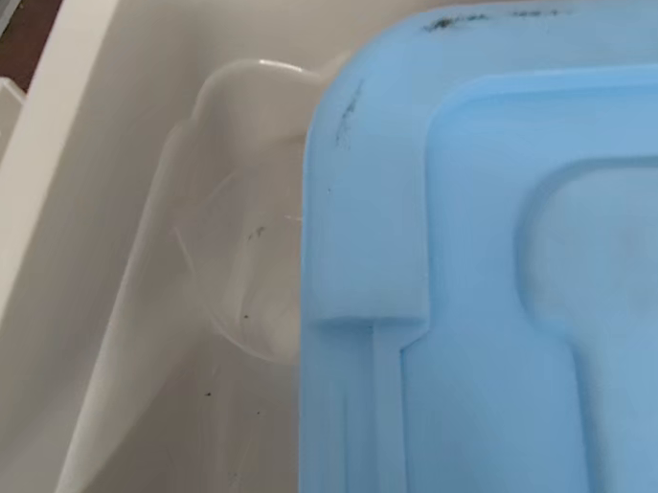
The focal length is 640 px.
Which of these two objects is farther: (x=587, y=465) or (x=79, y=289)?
(x=79, y=289)

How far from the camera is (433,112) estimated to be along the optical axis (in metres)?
0.154

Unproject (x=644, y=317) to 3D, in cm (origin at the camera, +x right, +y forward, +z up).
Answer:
(6.9, 13.7, -1.5)

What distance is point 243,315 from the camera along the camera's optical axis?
321 mm

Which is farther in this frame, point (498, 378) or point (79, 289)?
point (79, 289)

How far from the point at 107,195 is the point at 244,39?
7.3cm

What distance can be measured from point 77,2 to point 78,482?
0.130 metres

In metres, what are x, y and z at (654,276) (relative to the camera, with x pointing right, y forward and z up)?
(0.072, 0.140, -0.007)

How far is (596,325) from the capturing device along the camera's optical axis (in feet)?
0.451

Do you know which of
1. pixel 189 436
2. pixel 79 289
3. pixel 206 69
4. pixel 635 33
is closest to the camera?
pixel 635 33

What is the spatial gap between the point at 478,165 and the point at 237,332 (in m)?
0.192

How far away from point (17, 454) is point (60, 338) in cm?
2.9

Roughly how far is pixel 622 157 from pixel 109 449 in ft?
0.575

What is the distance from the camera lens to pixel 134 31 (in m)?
0.185

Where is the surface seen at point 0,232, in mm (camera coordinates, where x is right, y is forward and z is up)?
(-76, 153, 2)

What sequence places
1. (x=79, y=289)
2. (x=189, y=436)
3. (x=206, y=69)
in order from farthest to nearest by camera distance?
(x=189, y=436)
(x=206, y=69)
(x=79, y=289)

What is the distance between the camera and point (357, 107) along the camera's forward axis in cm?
15.7

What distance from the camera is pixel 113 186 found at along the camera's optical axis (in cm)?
19.0

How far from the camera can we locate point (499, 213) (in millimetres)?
148

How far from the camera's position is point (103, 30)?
0.565ft

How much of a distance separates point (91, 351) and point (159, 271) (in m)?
0.041

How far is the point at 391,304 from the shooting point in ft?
0.451

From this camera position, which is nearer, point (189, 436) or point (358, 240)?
point (358, 240)
